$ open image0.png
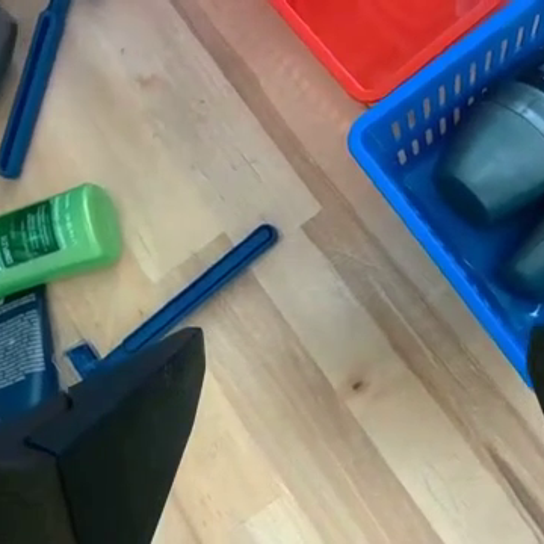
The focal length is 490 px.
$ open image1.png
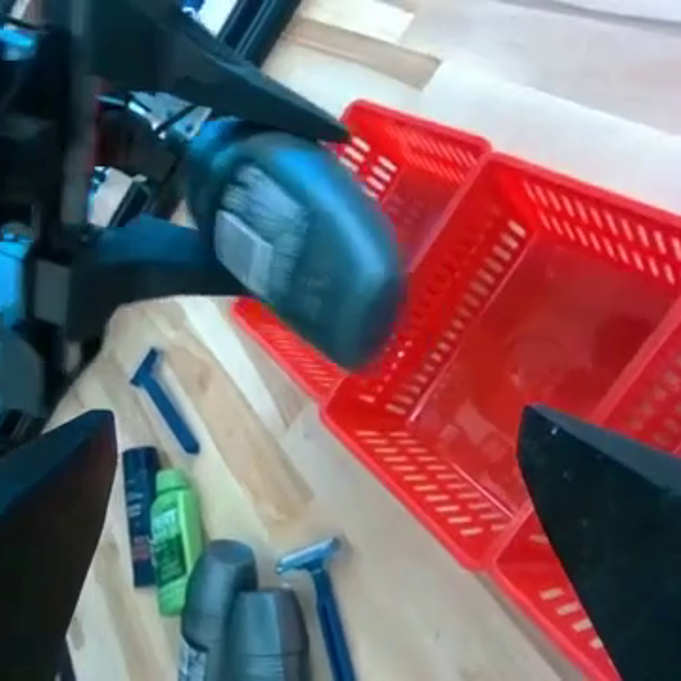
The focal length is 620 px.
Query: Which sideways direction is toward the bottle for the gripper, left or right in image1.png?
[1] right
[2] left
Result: 2
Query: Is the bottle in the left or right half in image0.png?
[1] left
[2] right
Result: 1
